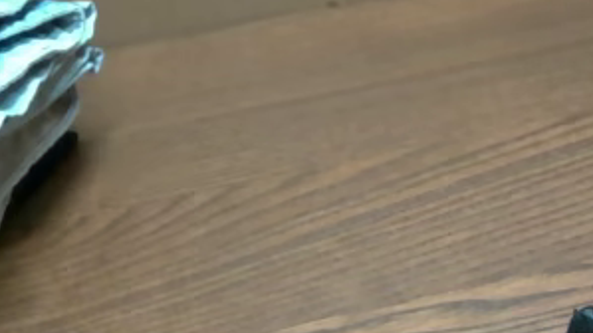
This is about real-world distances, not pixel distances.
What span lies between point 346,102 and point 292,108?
1.56 inches

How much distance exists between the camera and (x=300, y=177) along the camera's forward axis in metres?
0.407

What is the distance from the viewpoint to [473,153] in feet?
1.347

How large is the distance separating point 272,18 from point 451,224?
1.067 feet

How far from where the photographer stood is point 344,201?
1.266 ft

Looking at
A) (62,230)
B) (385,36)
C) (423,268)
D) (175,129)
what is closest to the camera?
(423,268)

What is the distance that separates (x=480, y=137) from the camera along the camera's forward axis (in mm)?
423

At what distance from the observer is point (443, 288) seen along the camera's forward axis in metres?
0.325

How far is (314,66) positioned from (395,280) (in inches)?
9.44

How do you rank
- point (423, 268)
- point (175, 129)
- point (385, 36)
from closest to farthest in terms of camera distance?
point (423, 268) → point (175, 129) → point (385, 36)

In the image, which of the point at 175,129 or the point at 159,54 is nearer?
the point at 175,129

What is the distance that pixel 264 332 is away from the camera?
31.4 centimetres

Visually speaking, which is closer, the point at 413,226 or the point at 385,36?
the point at 413,226

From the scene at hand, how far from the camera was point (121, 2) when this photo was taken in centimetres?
58.3

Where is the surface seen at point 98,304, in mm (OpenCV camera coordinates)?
(-103, 71, 337)

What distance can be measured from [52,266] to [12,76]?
0.376 ft

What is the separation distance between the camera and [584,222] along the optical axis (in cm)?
35.3

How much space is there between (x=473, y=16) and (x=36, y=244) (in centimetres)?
40.9

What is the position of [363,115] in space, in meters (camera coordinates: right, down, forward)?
(0.047, -0.037, 0.459)

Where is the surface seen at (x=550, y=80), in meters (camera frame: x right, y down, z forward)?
(0.184, -0.064, 0.473)

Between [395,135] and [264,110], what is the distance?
10.1 cm

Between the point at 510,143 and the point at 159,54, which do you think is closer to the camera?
the point at 510,143

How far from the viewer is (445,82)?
1.588ft
